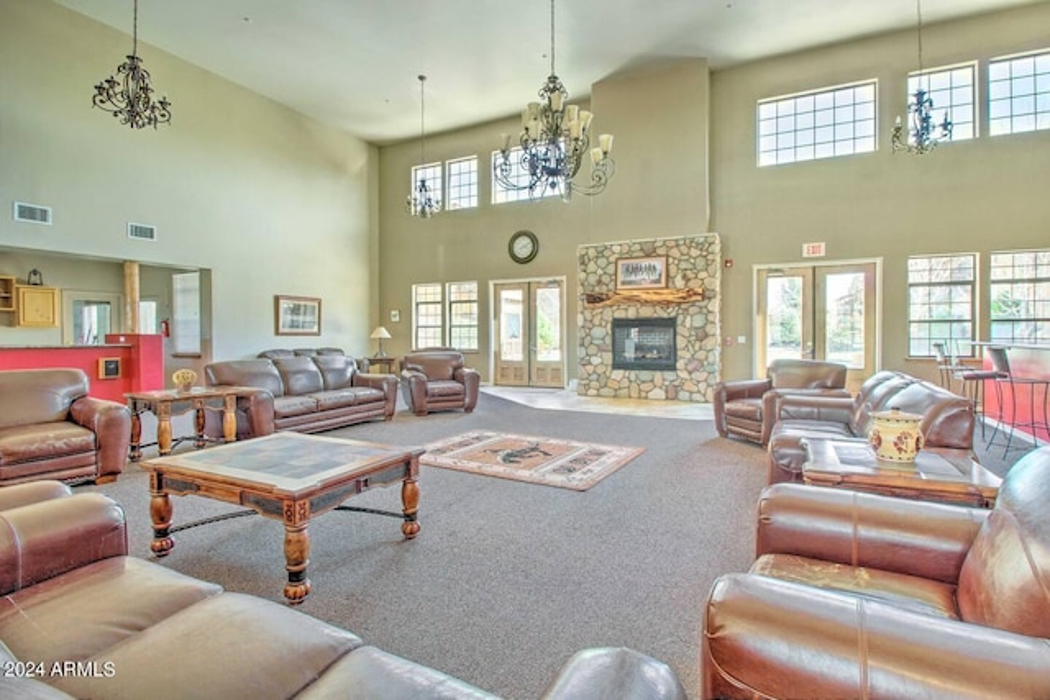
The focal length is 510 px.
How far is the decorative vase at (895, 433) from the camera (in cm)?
219.1
